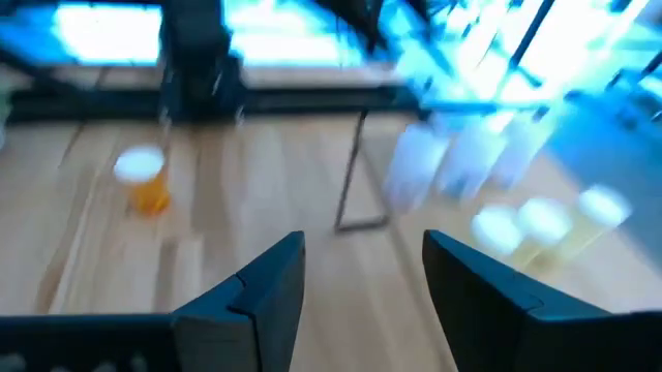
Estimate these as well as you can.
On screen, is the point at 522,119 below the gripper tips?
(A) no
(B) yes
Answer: A
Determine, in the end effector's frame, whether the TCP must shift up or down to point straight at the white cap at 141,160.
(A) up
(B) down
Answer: B
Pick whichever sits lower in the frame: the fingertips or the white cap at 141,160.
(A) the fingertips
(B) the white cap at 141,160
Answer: A
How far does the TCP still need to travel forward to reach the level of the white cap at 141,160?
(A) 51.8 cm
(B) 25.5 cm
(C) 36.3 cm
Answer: B
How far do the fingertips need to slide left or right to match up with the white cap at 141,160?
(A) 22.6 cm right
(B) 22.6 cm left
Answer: B
